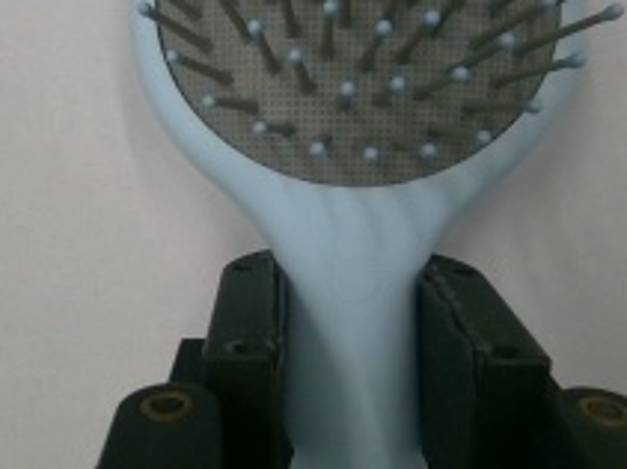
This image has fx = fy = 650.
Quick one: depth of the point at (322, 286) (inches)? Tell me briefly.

The depth of the point at (322, 286) is 3 in.

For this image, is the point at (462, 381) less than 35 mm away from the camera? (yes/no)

no

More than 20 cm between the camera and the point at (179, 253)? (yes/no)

no

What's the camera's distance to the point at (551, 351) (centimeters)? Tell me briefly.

In camera coordinates, the point at (551, 351) has a depth of 11 cm.

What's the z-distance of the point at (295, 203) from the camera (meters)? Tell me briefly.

The point at (295, 203) lies at roughly 0.08 m from the camera.

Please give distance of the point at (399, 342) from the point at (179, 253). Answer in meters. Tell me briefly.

Straight-line distance, the point at (399, 342) to the point at (179, 253): 0.05 m.

